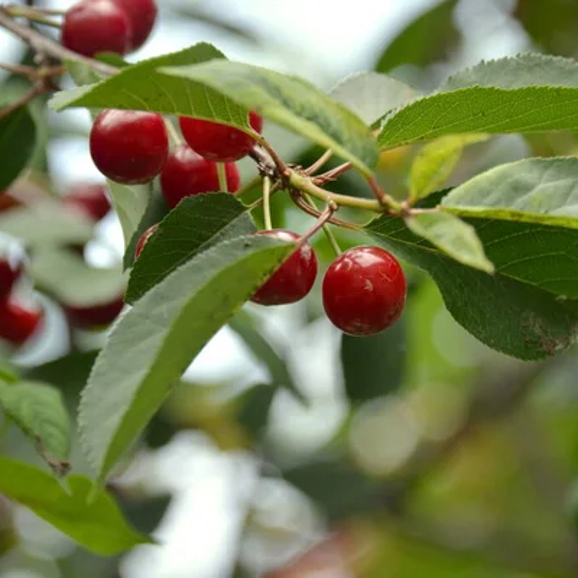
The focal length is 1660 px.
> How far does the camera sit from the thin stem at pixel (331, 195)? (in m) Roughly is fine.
Roughly 0.37 m.
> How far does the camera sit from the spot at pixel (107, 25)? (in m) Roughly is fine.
Roughly 0.49 m.
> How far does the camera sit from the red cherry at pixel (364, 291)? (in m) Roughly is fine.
Roughly 0.38 m.
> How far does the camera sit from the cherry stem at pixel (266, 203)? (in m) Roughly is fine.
Roughly 0.38 m.
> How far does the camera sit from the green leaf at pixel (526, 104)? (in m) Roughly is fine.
Roughly 0.37 m.
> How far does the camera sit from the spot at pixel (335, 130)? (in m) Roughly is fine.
Roughly 0.34 m.
